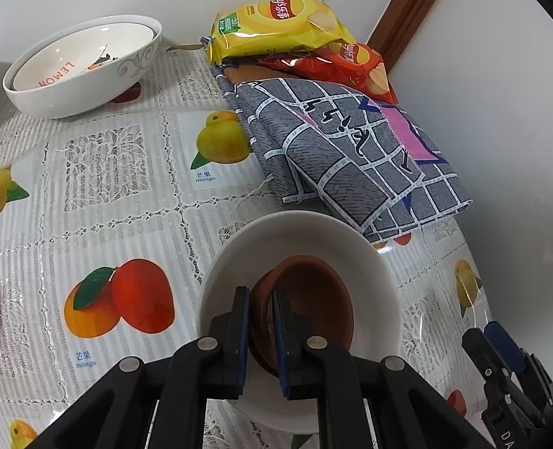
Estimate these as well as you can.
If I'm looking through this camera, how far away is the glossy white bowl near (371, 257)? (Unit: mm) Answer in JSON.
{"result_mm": 153}
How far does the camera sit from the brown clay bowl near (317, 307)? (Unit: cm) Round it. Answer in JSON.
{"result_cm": 14}
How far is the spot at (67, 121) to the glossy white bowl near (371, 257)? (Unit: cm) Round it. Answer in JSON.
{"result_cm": 31}
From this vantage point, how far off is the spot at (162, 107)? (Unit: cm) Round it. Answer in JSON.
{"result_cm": 23}
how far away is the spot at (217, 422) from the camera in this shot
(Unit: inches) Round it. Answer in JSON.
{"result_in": 5}
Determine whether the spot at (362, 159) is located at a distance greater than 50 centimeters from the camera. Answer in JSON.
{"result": false}
